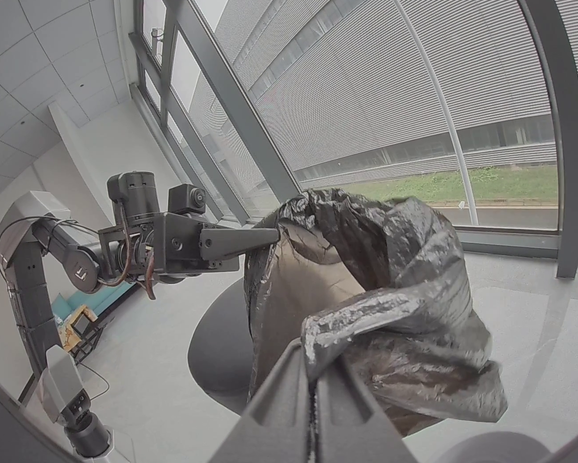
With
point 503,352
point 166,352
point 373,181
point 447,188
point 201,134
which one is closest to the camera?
point 503,352

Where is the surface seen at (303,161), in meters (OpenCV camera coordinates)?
(0.086, -0.411, 1.321)

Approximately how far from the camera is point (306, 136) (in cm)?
116.1

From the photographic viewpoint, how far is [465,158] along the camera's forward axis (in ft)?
2.007

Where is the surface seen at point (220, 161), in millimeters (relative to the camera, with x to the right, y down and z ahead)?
(-773, -765, 2455)

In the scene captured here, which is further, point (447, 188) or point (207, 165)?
point (207, 165)

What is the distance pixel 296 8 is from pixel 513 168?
0.985 m

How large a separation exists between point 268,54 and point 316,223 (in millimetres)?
1174

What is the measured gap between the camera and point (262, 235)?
199 mm

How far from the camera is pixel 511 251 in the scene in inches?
22.90

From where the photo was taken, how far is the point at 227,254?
210mm

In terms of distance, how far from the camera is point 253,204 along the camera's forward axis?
247.8 cm

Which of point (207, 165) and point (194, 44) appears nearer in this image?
point (194, 44)

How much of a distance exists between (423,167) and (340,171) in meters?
0.452

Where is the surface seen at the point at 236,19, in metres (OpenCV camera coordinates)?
(-0.312, -1.125, 0.927)

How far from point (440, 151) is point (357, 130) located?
1.175 ft

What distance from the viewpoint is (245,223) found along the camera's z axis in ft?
9.337

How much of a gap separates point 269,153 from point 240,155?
1.924 feet

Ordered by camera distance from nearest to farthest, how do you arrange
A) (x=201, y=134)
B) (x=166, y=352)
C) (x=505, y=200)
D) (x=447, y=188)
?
1. (x=505, y=200)
2. (x=447, y=188)
3. (x=166, y=352)
4. (x=201, y=134)

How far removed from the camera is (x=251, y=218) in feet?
9.039

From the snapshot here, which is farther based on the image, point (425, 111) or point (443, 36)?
point (425, 111)

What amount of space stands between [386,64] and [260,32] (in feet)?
2.256

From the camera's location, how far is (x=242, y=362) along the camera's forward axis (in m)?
0.336
